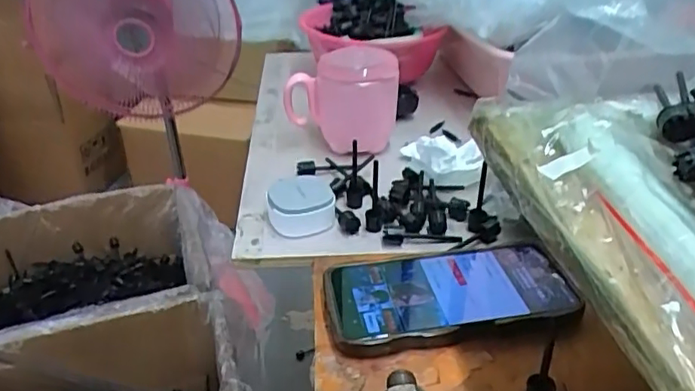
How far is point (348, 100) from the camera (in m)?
0.532
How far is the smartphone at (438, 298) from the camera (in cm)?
39.7
